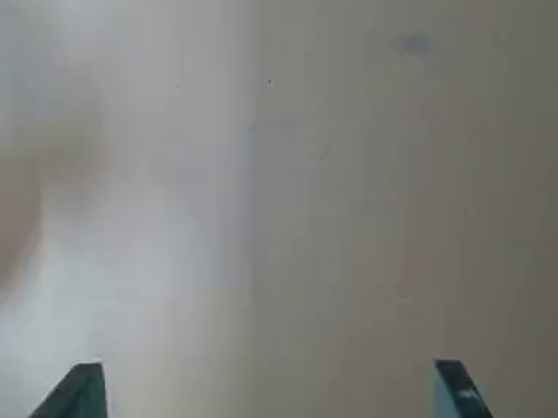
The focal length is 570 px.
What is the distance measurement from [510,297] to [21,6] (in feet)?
2.107

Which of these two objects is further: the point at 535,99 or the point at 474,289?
the point at 474,289

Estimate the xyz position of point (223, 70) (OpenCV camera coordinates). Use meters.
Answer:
(-0.061, -0.154, 0.620)

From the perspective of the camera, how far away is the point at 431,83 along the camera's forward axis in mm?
592

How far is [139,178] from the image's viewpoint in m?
0.656

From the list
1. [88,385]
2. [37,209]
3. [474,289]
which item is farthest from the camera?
[37,209]

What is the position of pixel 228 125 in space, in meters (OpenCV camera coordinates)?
(-0.057, -0.094, 0.631)

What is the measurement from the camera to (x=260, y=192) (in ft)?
2.101

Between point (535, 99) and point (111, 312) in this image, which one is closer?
point (535, 99)

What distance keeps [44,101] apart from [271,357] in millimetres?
398

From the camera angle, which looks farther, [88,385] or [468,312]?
[468,312]

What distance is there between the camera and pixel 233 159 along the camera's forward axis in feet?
2.090

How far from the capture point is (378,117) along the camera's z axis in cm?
60.7

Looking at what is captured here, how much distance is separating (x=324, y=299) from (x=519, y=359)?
0.231m

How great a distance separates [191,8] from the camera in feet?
2.005

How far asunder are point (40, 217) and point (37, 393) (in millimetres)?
224

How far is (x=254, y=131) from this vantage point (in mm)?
628

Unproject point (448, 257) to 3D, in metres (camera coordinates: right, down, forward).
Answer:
(0.189, 0.053, 0.626)

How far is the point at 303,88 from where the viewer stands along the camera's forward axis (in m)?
0.612

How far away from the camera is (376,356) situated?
65.9cm

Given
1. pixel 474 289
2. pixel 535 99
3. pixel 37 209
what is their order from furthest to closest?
pixel 37 209 > pixel 474 289 > pixel 535 99

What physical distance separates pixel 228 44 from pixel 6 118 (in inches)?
10.88

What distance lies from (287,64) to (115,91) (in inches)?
7.81
